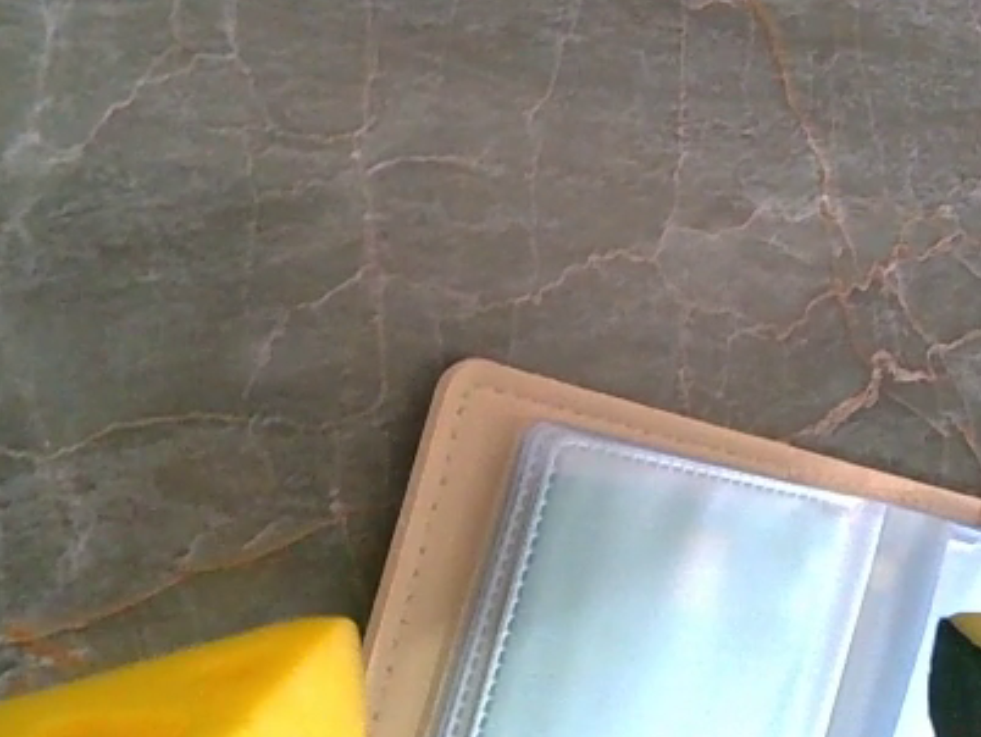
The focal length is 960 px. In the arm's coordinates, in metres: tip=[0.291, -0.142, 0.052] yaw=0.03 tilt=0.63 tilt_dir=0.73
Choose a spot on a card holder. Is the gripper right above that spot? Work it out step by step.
Card holder: at (686, 682)
Where the gripper would land: (506, 568)
Gap right in the image ≈ 0.026 m
Gap up in the image ≈ -0.021 m
Image right, in the arm's axes = (cos(yaw), sin(yaw)) = (cos(0.03), sin(0.03)) = (1.000, 0.030)
Image up, in the arm's axes = (-sin(yaw), cos(yaw)) = (-0.030, 1.000)
Move = gap right × image right + gap up × image up = 0.026 × (1.000, 0.030) + (-0.021) × (-0.030, 1.000) = (0.027, -0.020) m
New position = tip + move = (0.291, -0.142) + (0.027, -0.020) = (0.318, -0.162) m
Distance to move = √(0.027² + (-0.020)²) = 0.034 m
Lined up (within 0.02 m)? 0.034 ≥ 0.02, so no
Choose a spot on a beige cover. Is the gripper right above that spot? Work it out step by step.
Beige cover: at (484, 401)
Where the gripper would land: (506, 568)
Gap right in the image ≈ -0.001 m
Gap up in the image ≈ 0.022 m
Image right, in the arm's axes = (cos(yaw), sin(yaw)) = (cos(0.03), sin(0.03)) = (1.000, 0.030)
Image up, in the arm's axes = (-sin(yaw), cos(yaw)) = (-0.030, 1.000)
Move = gap right × image right + gap up × image up = -0.001 × (1.000, 0.030) + 0.022 × (-0.030, 1.000) = (-0.002, 0.022) m
New position = tip + move = (0.291, -0.142) + (-0.002, 0.022) = (0.289, -0.120) m
Distance to move = √((-0.002)² + 0.022²) = 0.022 m
Lined up (within 0.02 m)? 0.022 ≥ 0.02, so no
